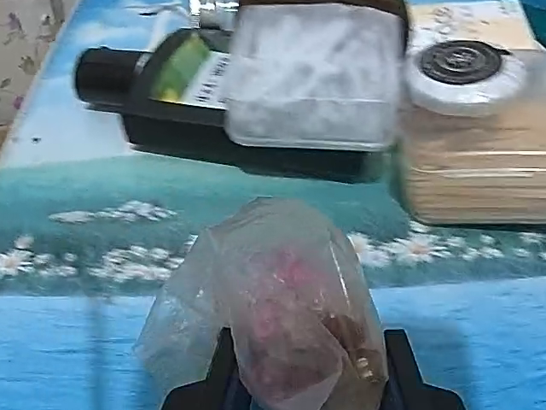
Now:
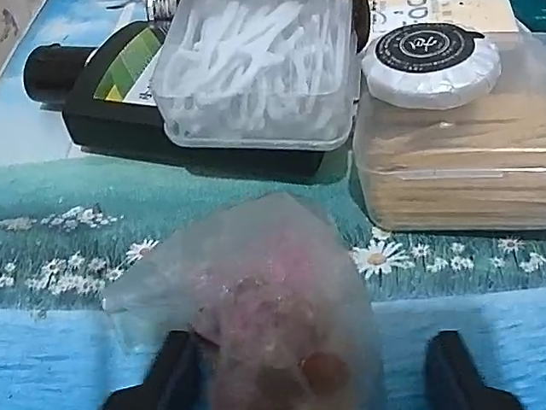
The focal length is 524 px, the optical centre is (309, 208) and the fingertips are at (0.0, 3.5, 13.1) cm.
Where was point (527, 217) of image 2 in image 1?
out of view
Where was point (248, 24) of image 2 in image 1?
[306, 36]
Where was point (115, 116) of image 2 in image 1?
[173, 117]
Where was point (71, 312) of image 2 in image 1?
[136, 298]
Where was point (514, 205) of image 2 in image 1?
[537, 201]
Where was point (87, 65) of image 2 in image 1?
[140, 68]
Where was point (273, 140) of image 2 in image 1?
[330, 141]
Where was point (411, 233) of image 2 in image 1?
[445, 226]
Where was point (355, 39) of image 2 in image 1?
[399, 53]
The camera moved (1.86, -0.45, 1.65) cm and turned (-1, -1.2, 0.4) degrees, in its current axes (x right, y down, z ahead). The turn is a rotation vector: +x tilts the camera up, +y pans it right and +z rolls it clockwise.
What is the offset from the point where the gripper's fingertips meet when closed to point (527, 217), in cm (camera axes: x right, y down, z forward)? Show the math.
Match in image 1: out of view, so can't triangulate
Estimated depth ≈ 13.9 cm
Right of the camera ≈ 6.1 cm
Down from the camera ≈ 0.3 cm
From the fingertips = (right, down, depth) - fingertips = (6.1, 0.3, 13.9) - (0.0, 3.5, 13.1) = (6.1, -3.2, 0.8) cm
Between the fingers? no
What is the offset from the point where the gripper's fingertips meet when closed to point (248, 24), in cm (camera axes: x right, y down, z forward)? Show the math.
Match in image 1: (306, 36)
Lens distortion: small
Corrected for the turn = (306, 36) rotated by (1, 1.2, -0.4) degrees = (316, 26)
Disparity in x = 316 - 248 = 68 px
Pixels from centre = 316 - 309 = 7 px
Depth = (focal length × move right - pixels from centre × move ahead) / disparity = (524 × 1.86 - 7 × 1.65) / 68 = (974.64 - 11.55) / 68 = 963.09 / 68 = 14.2 cm
Right of the camera ≈ -1.7 cm
Down from the camera ≈ -5.2 cm
From the fingertips = (right, down, depth) - fingertips = (-1.7, -5.2, 14.2) - (0.0, 3.5, 13.1) = (-1.7, -8.7, 1.1) cm
Between the fingers? no
